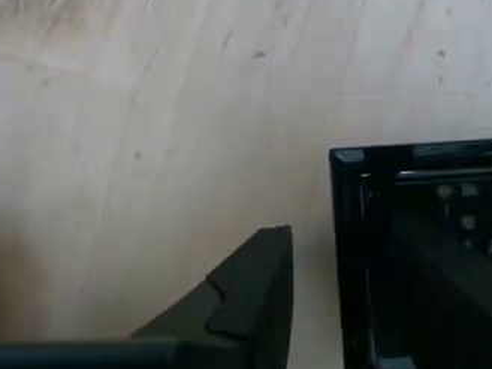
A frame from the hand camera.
the square plate at pixel x=482, y=233 side-to-side offset	right: 30 millimeters
